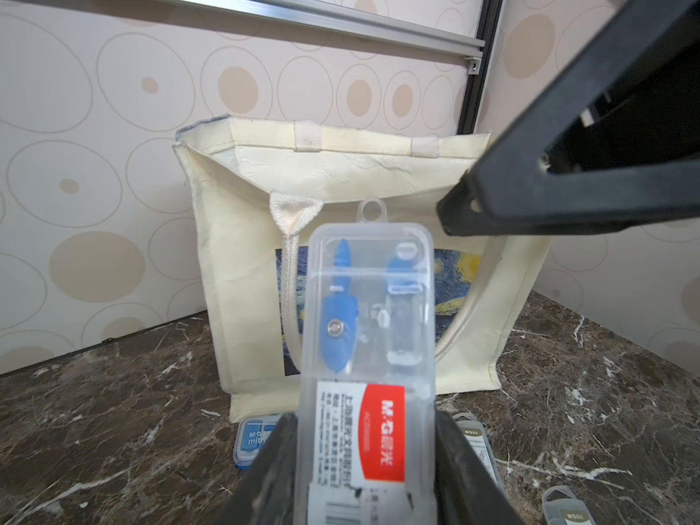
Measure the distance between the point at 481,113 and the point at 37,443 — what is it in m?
0.926

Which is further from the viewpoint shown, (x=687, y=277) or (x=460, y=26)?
(x=460, y=26)

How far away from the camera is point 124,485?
296 millimetres

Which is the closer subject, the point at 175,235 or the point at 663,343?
the point at 175,235

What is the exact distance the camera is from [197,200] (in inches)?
8.60

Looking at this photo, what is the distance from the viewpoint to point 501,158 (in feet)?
0.225

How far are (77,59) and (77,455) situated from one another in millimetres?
407

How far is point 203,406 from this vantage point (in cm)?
36.9

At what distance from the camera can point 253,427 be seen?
33.3 cm

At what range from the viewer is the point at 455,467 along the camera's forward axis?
2.74 inches

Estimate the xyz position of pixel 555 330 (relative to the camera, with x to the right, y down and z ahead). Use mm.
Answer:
(370, 115, 511)

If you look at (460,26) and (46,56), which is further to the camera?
(460,26)

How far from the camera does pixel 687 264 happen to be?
18.55 inches

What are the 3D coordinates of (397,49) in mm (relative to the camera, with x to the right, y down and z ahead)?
(93, -384, 562)

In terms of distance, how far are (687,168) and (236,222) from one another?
0.814 feet

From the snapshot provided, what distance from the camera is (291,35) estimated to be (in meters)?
0.456

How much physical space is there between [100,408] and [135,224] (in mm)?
232

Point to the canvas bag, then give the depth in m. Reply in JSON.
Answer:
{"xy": [356, 182], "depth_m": 0.410}
